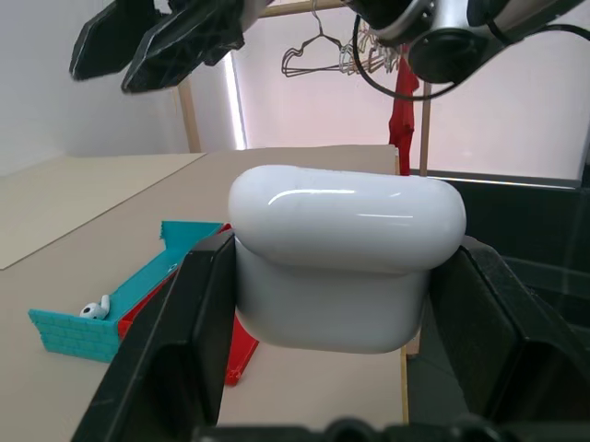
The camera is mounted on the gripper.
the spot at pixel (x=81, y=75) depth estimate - 0.190 m.
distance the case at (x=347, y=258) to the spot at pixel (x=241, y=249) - 0.026 m.
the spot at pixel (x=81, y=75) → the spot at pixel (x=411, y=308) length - 0.202 m.
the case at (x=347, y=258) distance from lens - 0.076 m.
